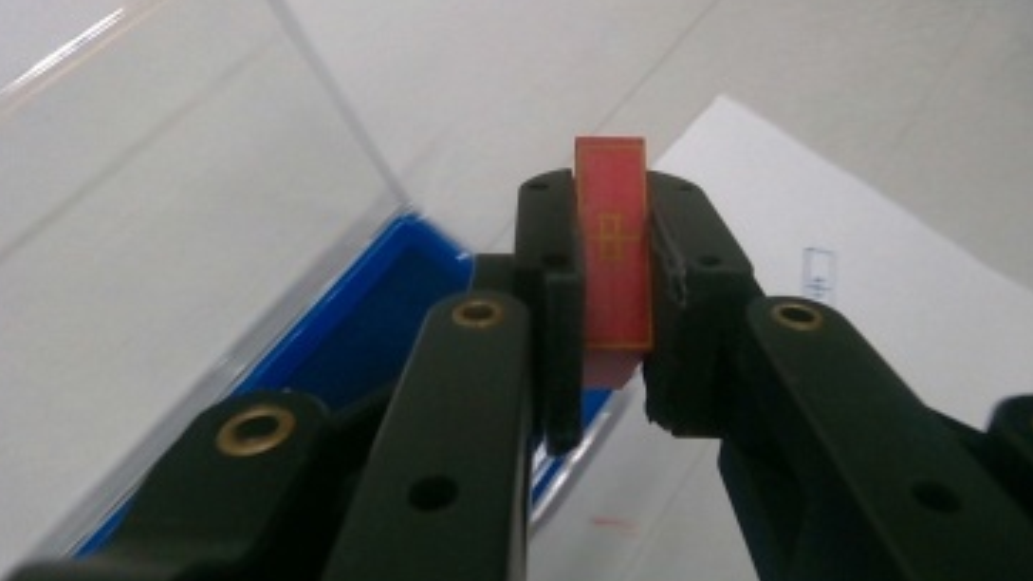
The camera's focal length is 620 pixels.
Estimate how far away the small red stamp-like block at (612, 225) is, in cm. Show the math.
Actual span ≈ 3.8 cm
Endpoints: (609, 137), (617, 353)
Apparent span = sqrt((617 - 609)^2 + (353 - 137)^2) = 216 px
Distance from the camera = focal length * actual span / apparent span = 620 * 3.8 / 216 = 10.9 cm
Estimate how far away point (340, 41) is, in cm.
23.1
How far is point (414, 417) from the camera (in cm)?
6.2
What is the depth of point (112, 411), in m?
0.174
